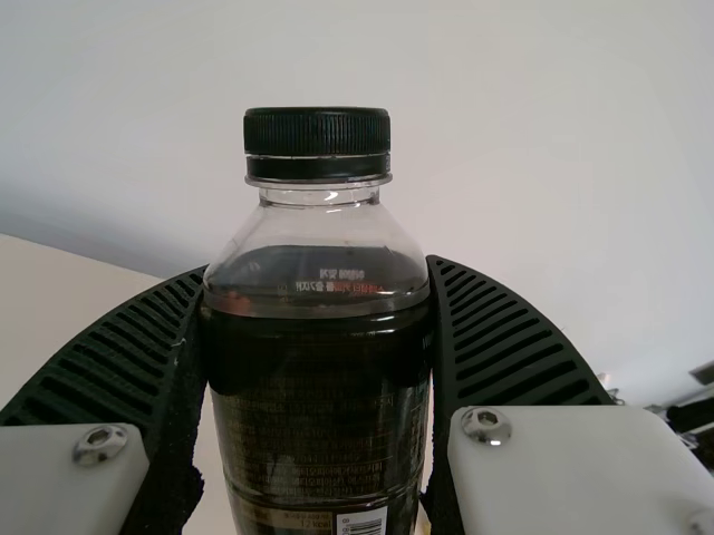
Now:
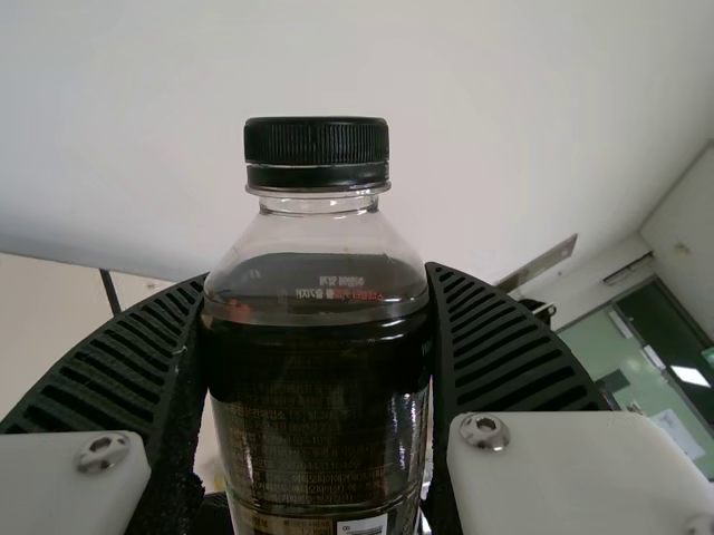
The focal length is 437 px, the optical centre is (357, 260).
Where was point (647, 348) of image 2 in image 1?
out of view
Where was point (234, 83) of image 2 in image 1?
[463, 192]
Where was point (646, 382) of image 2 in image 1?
out of view
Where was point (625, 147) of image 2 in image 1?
out of view
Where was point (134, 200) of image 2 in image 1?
hidden
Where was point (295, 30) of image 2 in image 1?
[517, 151]
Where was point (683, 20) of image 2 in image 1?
out of view
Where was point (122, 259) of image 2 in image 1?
hidden
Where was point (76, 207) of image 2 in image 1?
hidden
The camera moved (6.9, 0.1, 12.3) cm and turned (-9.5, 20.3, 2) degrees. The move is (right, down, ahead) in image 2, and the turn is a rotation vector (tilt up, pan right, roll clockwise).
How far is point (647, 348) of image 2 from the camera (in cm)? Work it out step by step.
Match in image 1: out of view, so can't triangulate
Depth ≈ 404.8 cm
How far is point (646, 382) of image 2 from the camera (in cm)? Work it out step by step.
Match in image 1: out of view, so can't triangulate
Depth ≈ 408.7 cm
